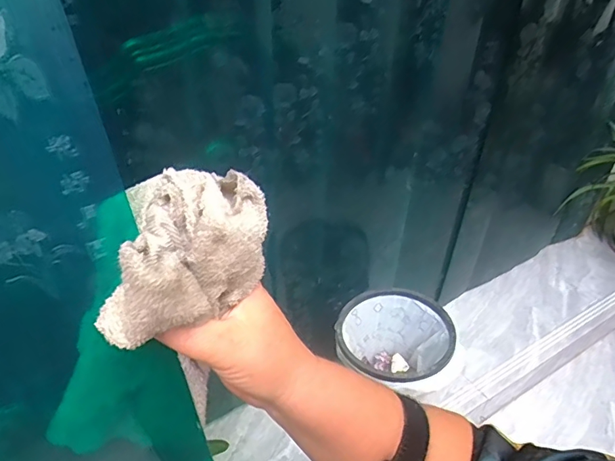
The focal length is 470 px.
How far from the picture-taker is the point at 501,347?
4.207 ft

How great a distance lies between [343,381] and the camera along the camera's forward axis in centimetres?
30.4

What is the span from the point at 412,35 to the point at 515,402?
103.2 cm

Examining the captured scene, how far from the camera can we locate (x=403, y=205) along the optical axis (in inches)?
42.30

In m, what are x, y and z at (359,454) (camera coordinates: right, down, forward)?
(0.033, 0.141, 0.298)

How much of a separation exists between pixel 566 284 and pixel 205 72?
137.4cm

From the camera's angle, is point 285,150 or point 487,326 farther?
point 487,326

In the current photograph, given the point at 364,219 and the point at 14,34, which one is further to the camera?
the point at 364,219

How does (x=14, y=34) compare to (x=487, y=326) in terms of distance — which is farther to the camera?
(x=487, y=326)

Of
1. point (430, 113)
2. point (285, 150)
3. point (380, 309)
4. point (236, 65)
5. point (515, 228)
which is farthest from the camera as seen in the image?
point (515, 228)

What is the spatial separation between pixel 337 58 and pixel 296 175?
0.698 ft

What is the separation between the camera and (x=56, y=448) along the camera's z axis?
302mm

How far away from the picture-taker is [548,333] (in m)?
1.326

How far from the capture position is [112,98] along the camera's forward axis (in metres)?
0.595

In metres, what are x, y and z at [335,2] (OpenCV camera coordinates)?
(0.041, -0.338, 0.699)

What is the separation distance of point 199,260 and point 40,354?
115 mm

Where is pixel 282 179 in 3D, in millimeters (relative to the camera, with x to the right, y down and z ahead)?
(-45, -91, 847)

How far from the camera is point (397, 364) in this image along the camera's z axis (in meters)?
1.109

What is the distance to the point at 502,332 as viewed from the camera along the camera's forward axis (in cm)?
130.6

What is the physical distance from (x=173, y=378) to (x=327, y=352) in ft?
2.819

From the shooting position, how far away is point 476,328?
1.362m

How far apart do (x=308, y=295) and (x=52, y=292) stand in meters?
0.795

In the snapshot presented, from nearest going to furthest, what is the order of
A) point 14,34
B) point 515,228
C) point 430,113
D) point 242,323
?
point 14,34 < point 242,323 < point 430,113 < point 515,228
